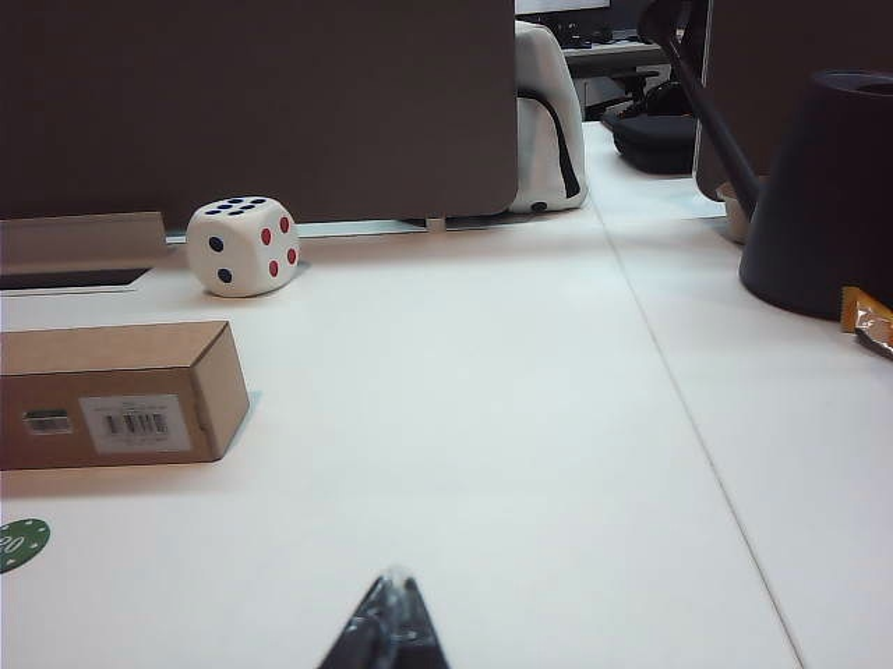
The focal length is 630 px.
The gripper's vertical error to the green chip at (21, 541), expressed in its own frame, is 19 cm down.
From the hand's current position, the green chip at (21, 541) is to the left.
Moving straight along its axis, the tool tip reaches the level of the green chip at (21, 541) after 16 cm.
